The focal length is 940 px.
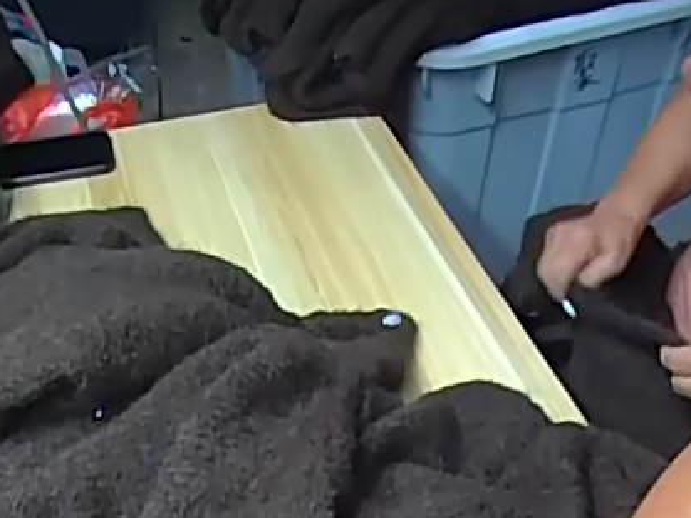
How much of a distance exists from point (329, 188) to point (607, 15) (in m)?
0.45

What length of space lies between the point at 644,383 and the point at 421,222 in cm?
26.1

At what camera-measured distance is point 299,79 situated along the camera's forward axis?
1.05 meters

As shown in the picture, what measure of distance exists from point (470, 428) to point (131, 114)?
650 millimetres

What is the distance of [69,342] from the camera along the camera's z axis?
54.3 centimetres

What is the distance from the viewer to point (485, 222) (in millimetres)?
1375

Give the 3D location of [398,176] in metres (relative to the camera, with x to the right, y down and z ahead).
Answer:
(0.056, -0.089, 1.018)

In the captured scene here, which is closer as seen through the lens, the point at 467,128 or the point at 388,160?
the point at 388,160

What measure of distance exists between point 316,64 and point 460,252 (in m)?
0.28

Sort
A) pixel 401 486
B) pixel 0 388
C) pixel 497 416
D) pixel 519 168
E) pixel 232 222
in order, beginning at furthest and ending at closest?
pixel 519 168
pixel 232 222
pixel 497 416
pixel 401 486
pixel 0 388

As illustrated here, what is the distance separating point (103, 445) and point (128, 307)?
4.18 inches

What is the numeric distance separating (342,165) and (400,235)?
12.9 centimetres

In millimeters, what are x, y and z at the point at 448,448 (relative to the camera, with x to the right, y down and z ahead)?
(73, 135, 677)

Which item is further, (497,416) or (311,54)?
(311,54)

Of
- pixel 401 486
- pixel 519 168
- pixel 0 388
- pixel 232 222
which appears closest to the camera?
pixel 0 388

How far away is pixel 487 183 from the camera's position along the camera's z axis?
51.98 inches

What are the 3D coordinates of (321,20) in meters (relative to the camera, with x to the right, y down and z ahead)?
(-0.028, -0.270, 1.062)

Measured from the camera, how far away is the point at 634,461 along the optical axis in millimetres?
668

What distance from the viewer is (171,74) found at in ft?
3.97

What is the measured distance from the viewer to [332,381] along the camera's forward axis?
0.61 metres

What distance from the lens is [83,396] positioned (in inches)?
21.36

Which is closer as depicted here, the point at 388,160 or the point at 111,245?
the point at 111,245

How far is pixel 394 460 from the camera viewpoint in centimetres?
61.6
